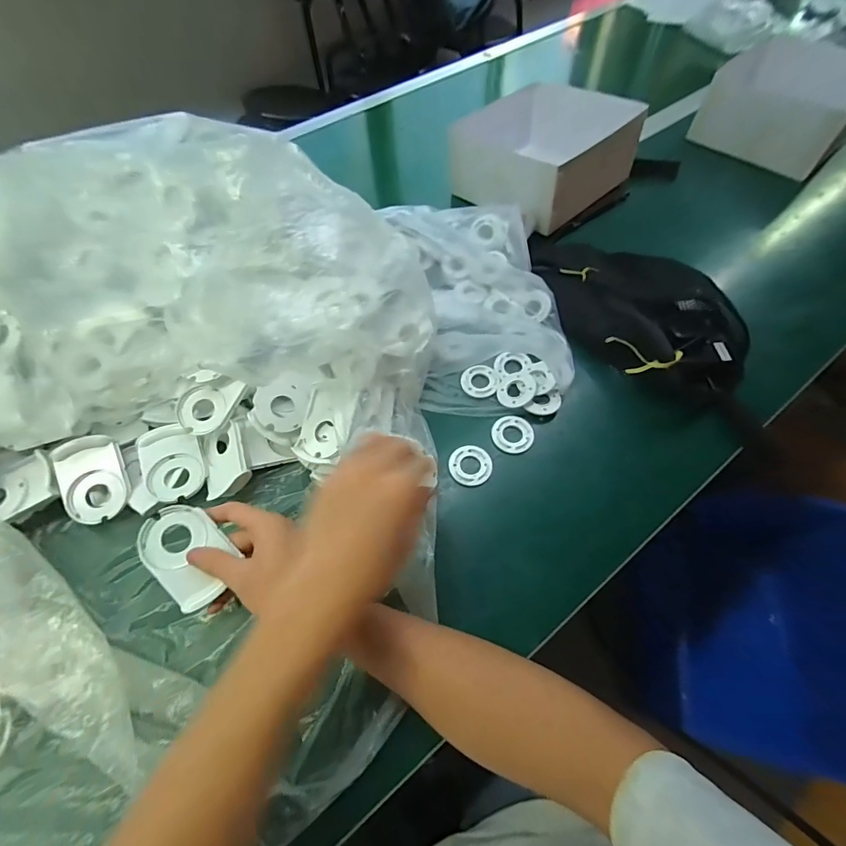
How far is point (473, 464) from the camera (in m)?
0.412
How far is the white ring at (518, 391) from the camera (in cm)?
44.7
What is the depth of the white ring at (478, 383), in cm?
46.5
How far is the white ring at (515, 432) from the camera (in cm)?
43.2
